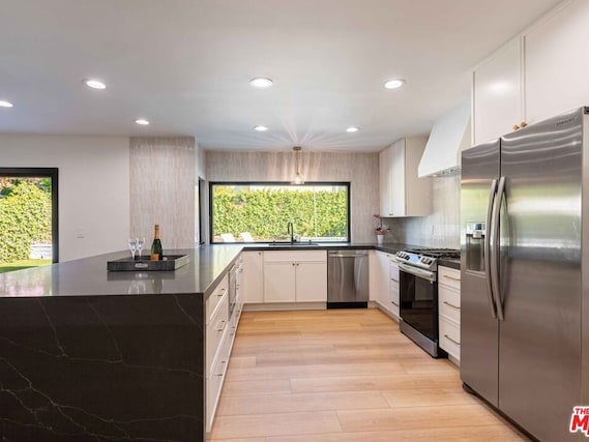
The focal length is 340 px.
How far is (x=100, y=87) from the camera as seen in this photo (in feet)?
8.97

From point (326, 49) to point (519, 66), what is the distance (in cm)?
114

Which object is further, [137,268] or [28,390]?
[137,268]

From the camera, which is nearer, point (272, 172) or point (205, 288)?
point (205, 288)

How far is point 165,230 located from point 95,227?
891mm

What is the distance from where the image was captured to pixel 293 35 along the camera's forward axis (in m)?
2.02

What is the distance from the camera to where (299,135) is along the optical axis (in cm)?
435

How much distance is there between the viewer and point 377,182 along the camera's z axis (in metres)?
5.45

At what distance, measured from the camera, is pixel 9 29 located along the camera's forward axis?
6.28 ft

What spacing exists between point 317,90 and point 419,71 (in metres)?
0.80

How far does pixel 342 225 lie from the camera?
553 cm

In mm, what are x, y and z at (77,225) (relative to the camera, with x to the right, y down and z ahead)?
(-2770, 53, 4328)

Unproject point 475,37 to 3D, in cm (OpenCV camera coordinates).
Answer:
(108, -110, 208)

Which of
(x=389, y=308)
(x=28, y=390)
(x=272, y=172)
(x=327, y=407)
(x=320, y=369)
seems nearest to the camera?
(x=28, y=390)

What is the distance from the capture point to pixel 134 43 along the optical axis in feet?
6.84

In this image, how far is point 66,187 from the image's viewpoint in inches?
169

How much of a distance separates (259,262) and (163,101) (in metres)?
2.38

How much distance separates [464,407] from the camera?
2260 mm

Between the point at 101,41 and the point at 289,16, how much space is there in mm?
1154

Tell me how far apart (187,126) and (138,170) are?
3.25 ft

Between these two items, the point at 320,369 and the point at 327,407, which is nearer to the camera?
the point at 327,407

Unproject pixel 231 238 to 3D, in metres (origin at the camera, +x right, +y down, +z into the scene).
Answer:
(-0.99, 0.28, 5.37)

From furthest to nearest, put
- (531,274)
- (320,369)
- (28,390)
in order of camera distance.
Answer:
(320,369)
(531,274)
(28,390)
